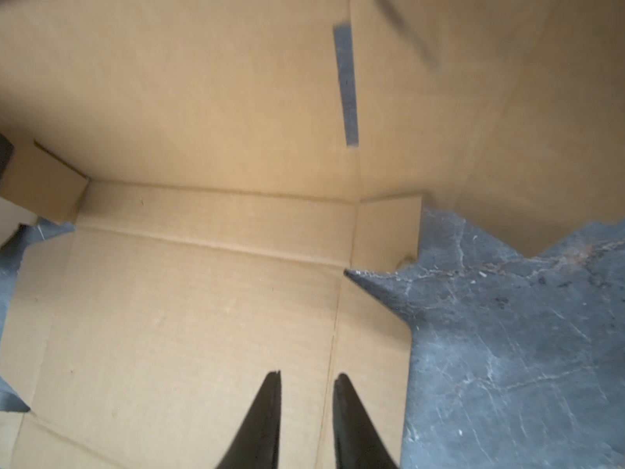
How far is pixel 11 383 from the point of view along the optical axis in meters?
0.241

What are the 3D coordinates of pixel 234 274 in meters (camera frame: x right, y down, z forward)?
(-0.060, 0.028, 0.199)

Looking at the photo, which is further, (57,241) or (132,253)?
(57,241)

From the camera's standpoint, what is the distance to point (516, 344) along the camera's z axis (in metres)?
0.158

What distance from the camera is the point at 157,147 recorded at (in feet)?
0.578

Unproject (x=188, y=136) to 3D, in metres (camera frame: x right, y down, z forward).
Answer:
(-0.074, -0.055, 0.156)

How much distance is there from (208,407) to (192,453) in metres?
0.031

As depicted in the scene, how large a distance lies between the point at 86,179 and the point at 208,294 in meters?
0.173

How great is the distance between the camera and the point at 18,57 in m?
0.128

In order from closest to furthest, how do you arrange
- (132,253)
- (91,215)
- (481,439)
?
1. (481,439)
2. (132,253)
3. (91,215)

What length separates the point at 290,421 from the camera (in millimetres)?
176

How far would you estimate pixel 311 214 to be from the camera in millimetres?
193

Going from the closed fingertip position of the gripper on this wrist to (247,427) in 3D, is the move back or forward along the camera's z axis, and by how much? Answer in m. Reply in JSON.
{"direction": "back", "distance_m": 0.027}

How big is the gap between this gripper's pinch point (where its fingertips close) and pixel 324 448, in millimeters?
110

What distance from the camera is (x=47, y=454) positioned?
216 millimetres

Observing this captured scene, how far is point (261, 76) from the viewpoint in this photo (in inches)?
4.28

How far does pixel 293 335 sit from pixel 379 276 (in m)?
0.070

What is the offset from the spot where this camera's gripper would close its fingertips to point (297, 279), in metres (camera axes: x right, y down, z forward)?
(-0.008, -0.020, 0.094)

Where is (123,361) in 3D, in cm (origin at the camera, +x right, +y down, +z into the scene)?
(-15.5, 9.7, 21.1)

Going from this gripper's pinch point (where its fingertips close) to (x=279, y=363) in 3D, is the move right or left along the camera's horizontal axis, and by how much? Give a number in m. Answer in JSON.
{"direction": "left", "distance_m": 0.020}

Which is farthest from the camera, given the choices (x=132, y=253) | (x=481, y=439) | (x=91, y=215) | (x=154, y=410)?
(x=91, y=215)

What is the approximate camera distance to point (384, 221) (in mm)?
180

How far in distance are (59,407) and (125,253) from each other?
13.4 cm

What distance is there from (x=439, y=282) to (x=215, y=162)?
0.167 m

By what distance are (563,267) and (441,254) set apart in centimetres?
6.6

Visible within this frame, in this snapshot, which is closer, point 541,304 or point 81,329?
point 541,304
